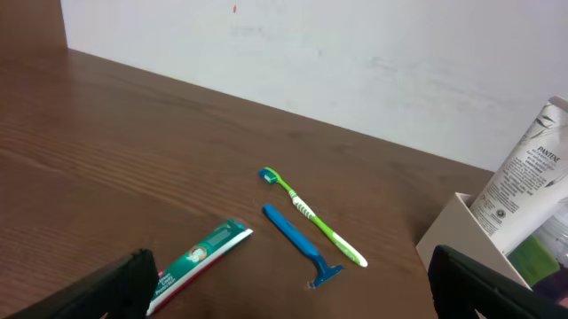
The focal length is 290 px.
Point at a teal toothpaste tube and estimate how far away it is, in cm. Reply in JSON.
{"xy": [232, 233], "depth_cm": 29.5}
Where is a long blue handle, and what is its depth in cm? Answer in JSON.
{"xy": [277, 218], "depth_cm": 33.0}
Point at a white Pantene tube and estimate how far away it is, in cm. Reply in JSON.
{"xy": [525, 190], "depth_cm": 25.0}
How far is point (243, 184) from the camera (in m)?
0.383
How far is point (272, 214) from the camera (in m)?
0.335
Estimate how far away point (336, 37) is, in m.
0.529
